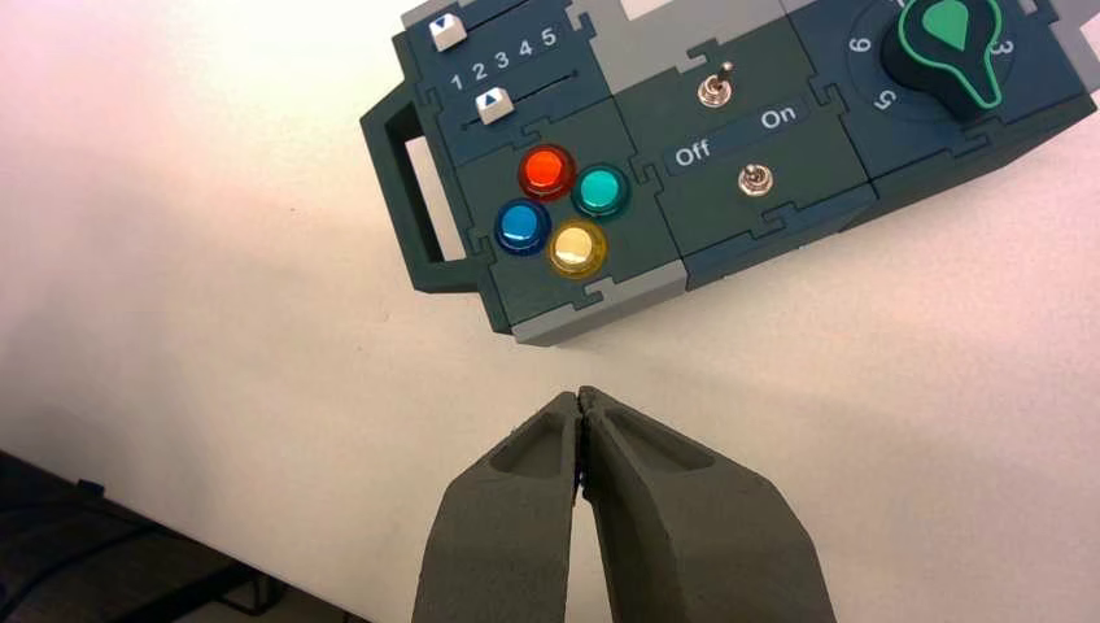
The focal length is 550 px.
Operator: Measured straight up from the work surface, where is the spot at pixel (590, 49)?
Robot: around 8.5 cm
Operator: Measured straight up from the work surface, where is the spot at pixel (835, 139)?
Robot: around 8.6 cm
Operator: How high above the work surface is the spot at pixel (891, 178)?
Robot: around 8.5 cm
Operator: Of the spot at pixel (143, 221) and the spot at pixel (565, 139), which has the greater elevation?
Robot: the spot at pixel (565, 139)
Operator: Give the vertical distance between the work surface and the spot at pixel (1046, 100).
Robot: around 8.9 cm
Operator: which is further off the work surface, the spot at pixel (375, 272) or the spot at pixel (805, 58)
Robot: the spot at pixel (805, 58)
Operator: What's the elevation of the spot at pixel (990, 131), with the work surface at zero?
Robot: around 8.6 cm
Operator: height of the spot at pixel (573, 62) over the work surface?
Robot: around 8.5 cm
